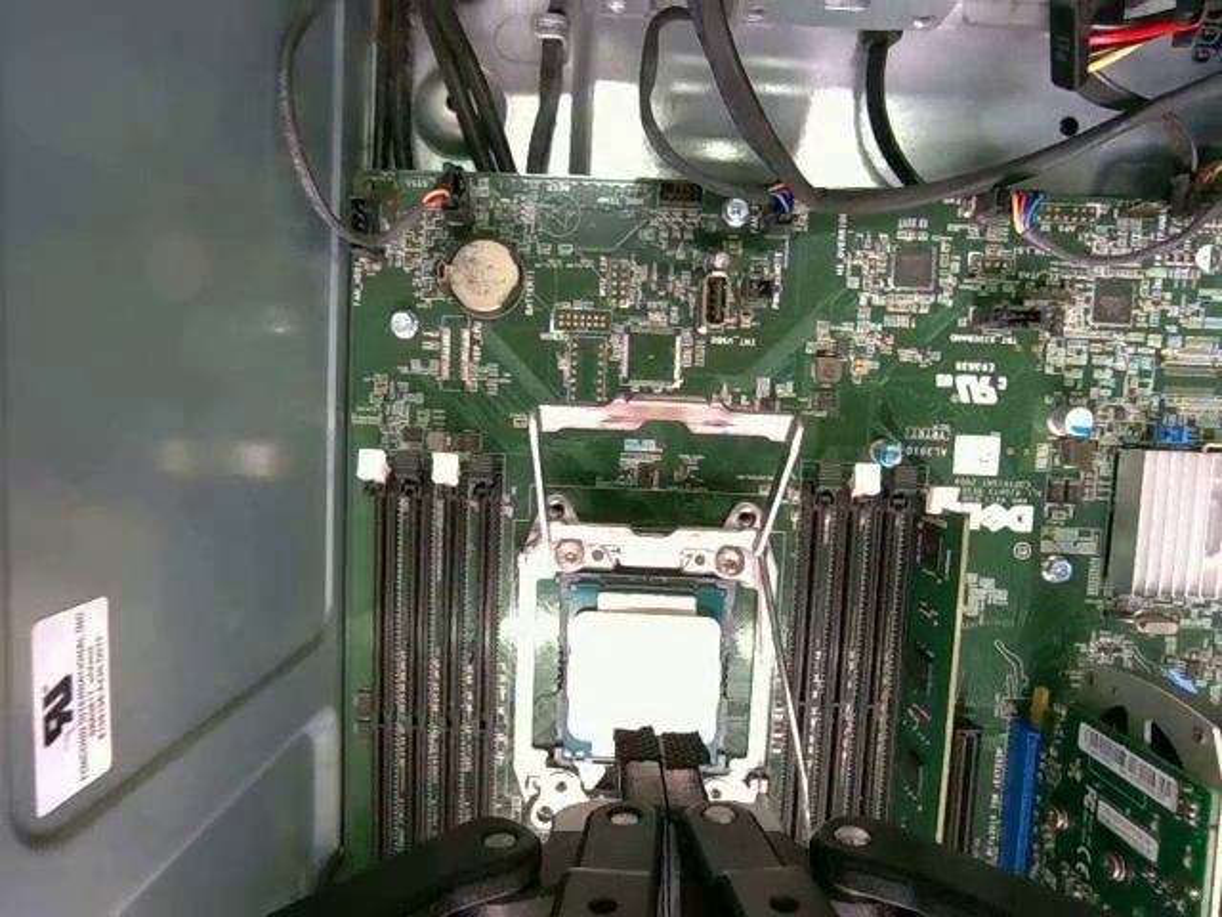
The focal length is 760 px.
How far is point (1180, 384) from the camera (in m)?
0.217
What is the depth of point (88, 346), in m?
0.118
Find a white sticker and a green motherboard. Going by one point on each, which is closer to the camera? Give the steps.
White sticker: pixel (69, 640), depth ≈ 11.6 cm
Green motherboard: pixel (965, 377), depth ≈ 21.8 cm
Compare the depths: 11.6 < 21.8
Closer: white sticker
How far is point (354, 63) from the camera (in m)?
0.216
